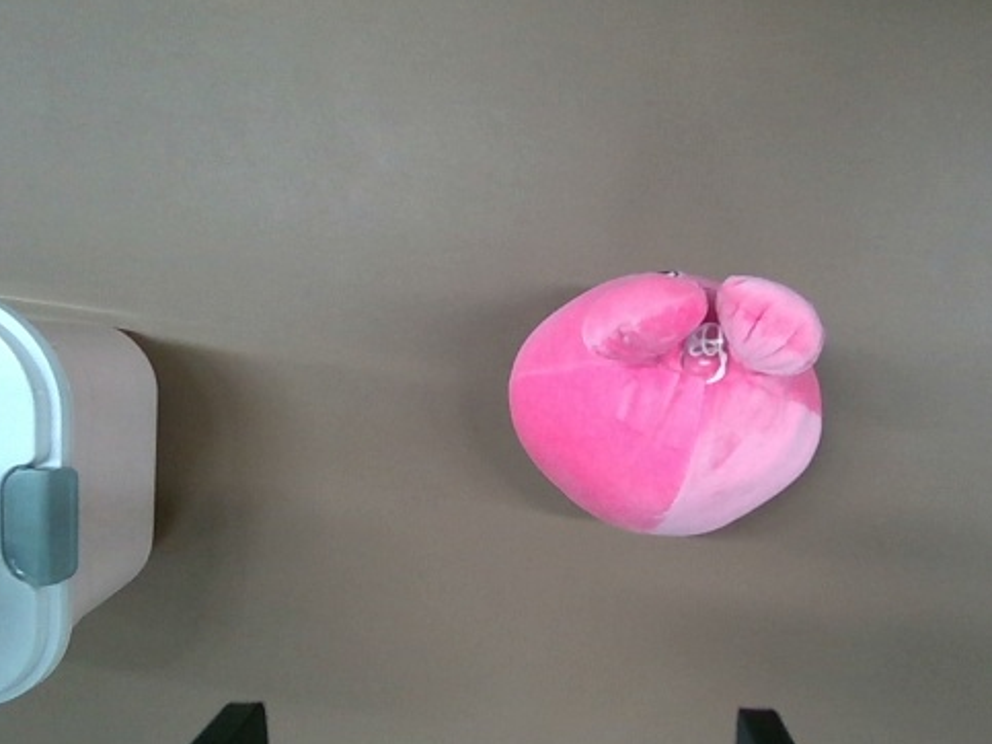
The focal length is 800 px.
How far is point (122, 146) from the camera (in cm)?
54.2
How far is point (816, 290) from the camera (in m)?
0.529
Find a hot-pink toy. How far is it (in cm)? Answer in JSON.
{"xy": [666, 403], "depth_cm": 40.1}
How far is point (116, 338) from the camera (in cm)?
52.3
